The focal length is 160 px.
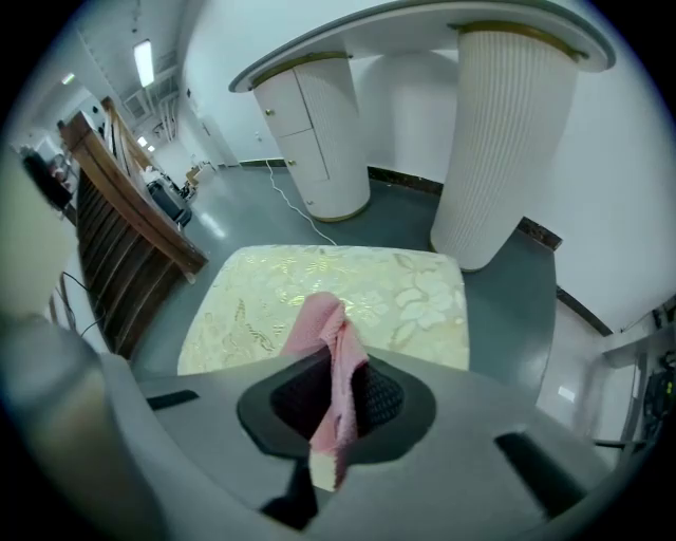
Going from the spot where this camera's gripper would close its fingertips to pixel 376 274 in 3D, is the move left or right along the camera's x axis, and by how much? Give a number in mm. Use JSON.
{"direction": "right", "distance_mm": 44}

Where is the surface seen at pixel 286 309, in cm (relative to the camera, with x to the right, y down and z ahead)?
(-5.6, 4.6, 15.7)

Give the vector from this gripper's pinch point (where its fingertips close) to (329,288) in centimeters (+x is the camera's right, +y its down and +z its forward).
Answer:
(-0.4, -2.9, 5.4)

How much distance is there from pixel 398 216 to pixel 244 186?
6.132 ft

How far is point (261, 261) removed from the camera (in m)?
0.208

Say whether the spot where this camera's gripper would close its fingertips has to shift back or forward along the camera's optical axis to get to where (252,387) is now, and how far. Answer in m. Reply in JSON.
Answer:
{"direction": "back", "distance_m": 0.057}

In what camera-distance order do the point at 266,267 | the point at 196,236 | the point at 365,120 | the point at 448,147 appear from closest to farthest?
the point at 266,267
the point at 448,147
the point at 365,120
the point at 196,236

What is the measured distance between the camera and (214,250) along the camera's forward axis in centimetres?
103.9

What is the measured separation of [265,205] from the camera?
3.966 ft

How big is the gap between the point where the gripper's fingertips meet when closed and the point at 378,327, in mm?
46

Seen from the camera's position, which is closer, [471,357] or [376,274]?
[376,274]

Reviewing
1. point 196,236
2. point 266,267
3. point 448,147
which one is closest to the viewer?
point 266,267

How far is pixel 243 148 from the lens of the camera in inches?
74.11

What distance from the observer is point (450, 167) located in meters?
0.390

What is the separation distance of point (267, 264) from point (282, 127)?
607 millimetres

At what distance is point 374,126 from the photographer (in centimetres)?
74.2

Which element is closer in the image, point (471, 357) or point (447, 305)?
point (447, 305)

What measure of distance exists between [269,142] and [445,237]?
196.5 centimetres

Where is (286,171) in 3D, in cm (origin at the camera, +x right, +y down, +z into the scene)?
(-57.8, -101.5, 152.7)

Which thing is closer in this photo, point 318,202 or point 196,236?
point 318,202

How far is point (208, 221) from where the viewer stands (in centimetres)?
140.0

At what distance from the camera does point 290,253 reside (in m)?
0.205

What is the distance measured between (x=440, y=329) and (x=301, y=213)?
1.027 meters

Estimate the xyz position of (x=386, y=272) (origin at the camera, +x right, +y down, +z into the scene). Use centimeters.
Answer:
(4.7, 0.7, 15.7)

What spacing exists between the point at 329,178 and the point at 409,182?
0.563 m

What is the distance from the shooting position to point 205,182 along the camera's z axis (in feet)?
9.395

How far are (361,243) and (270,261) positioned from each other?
1.967 feet
